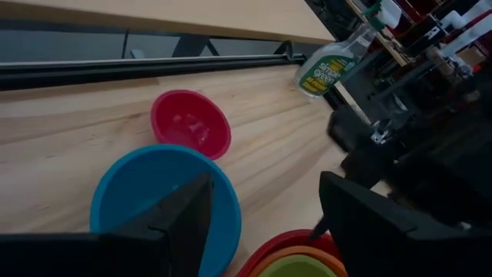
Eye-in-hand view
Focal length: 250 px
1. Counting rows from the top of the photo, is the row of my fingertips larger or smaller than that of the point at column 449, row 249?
smaller
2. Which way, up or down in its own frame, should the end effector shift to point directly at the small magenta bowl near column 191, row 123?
down
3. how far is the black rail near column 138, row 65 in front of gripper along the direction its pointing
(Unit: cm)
30.7
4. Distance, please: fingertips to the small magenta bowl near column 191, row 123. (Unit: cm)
28.9
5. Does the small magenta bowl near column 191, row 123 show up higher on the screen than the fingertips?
yes
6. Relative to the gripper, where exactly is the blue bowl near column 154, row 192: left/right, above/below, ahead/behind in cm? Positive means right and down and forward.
(-12.5, 10.6, 16.5)
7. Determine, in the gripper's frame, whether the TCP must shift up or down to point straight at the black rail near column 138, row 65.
up
